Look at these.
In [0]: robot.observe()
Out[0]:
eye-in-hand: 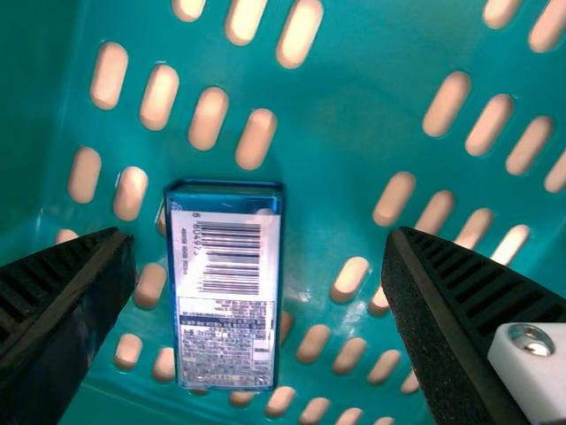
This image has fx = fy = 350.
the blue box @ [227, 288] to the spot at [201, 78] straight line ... 0.07 m
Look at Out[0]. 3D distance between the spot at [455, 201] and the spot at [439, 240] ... 0.03 m
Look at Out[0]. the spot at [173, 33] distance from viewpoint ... 0.11 m
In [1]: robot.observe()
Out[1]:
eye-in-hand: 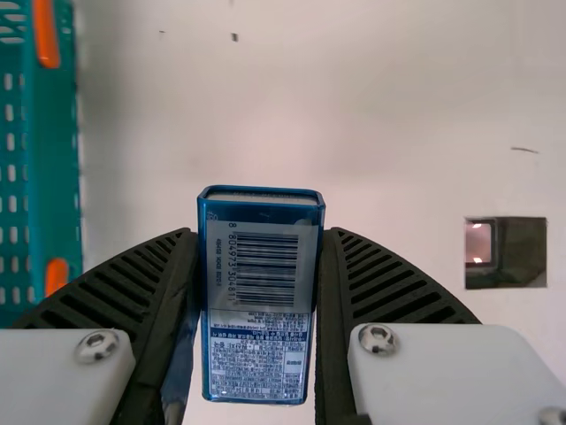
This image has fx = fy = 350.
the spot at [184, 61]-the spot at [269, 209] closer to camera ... The spot at [269, 209]
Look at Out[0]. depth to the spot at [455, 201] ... 0.13 m
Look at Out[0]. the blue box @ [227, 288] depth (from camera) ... 0.12 m
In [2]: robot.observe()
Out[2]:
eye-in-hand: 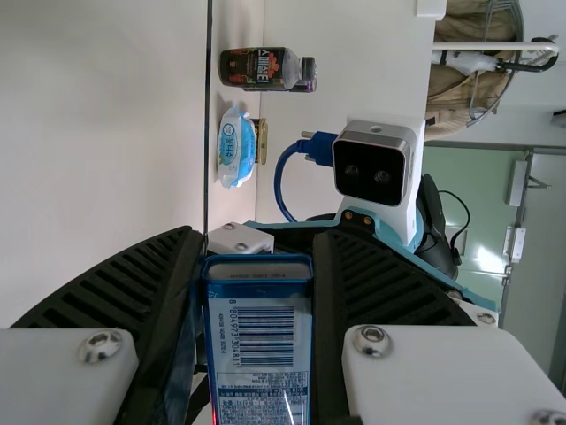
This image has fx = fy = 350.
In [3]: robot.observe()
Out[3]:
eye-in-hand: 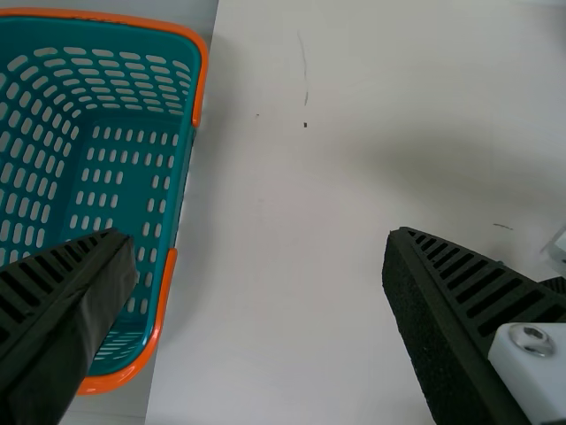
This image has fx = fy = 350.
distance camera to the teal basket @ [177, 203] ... 0.33 m
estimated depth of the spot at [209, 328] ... 0.36 m
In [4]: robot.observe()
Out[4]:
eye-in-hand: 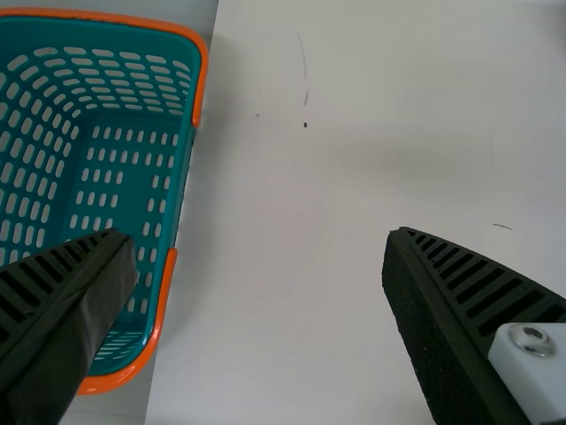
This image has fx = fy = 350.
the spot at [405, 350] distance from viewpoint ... 0.36 m
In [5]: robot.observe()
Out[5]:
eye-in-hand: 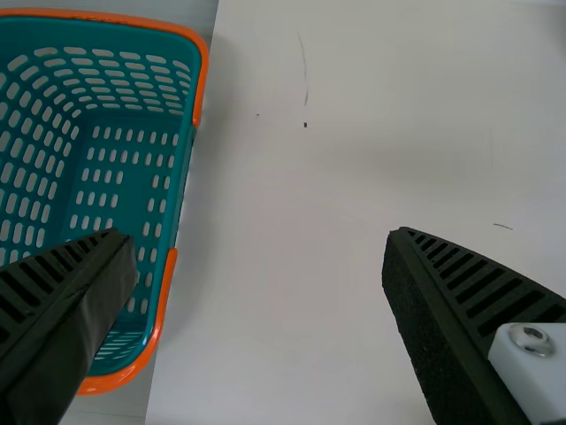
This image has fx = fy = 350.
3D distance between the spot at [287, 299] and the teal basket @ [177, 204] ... 0.15 m
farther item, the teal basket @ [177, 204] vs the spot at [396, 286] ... The teal basket @ [177, 204]
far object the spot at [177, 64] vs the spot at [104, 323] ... The spot at [177, 64]
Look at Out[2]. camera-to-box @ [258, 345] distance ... 0.11 m
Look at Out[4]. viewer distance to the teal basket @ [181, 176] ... 0.33 m
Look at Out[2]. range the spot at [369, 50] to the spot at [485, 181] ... 2.13 m
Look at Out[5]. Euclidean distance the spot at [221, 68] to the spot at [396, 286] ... 0.40 m
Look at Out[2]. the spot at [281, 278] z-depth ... 0.11 m
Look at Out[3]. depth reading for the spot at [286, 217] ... 0.39 m
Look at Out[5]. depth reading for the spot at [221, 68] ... 0.43 m
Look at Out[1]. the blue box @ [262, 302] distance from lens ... 0.11 m
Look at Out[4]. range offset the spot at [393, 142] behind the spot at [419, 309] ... 0.33 m
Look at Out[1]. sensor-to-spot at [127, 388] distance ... 0.06 m
